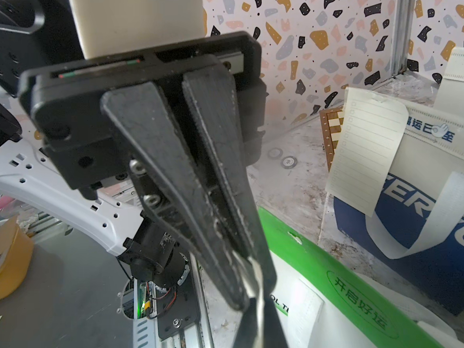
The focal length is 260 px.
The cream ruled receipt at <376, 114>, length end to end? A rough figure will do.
14 cm
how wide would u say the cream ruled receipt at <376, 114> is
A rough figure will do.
7 cm
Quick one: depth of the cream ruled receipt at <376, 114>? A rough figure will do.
30 cm
